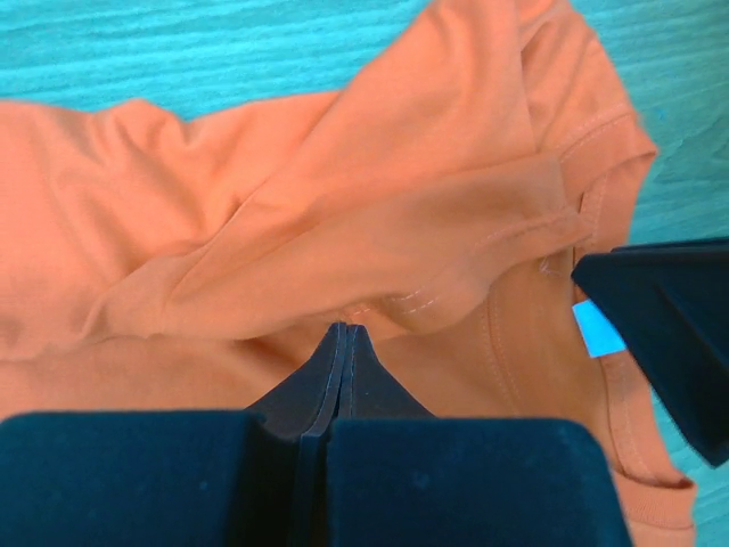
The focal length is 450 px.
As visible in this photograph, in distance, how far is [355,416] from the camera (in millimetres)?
75

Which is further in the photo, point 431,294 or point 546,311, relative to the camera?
point 546,311

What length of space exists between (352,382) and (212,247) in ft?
0.325

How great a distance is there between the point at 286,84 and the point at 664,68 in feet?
0.647

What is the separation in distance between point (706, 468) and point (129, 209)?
1.029 feet

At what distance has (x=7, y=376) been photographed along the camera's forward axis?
0.172 metres

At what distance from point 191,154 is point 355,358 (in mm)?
118

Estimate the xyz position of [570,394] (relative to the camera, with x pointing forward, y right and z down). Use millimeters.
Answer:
(222, 102, 58)

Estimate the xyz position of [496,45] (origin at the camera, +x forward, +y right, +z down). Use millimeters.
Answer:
(188, 55, -99)

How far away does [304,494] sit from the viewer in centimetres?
5.5

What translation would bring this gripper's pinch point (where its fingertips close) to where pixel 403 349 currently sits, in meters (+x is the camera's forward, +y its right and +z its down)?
(0.055, 0.023, 0.013)

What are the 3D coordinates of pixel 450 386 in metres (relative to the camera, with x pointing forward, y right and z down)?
(0.210, 0.039, 0.051)

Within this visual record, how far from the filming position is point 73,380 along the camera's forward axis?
0.581ft

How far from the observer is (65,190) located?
16.7 centimetres

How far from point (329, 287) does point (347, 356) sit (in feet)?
0.176

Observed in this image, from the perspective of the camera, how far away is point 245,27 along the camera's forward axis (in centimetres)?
18.9

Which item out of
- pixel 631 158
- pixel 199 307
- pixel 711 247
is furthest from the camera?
pixel 631 158

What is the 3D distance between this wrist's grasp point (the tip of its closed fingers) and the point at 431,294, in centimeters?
4.0

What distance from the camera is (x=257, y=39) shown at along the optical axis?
7.49 inches

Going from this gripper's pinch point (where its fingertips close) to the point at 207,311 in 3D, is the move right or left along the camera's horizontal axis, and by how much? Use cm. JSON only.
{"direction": "left", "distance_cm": 5.1}

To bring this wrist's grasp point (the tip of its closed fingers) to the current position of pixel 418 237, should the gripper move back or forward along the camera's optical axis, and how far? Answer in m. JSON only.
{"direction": "forward", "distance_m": 0.023}

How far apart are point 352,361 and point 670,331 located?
4.19 inches

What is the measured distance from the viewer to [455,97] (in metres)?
0.191

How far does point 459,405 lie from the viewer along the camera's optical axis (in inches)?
8.29

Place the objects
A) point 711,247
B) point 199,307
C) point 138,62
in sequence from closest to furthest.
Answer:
point 711,247 < point 199,307 < point 138,62

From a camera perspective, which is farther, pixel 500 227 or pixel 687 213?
pixel 687 213

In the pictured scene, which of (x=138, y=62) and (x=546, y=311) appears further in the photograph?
(x=546, y=311)
